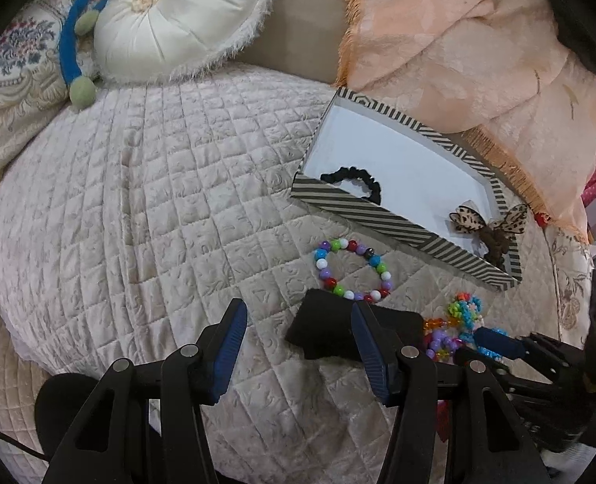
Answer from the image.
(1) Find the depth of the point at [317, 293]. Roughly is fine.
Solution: approx. 18 cm
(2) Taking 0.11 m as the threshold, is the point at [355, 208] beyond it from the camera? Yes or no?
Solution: yes
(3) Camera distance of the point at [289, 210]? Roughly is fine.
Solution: approx. 23 cm
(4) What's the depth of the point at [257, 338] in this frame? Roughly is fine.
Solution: approx. 17 cm
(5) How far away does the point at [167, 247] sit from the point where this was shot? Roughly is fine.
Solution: approx. 19 cm
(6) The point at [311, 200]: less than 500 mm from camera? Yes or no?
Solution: yes
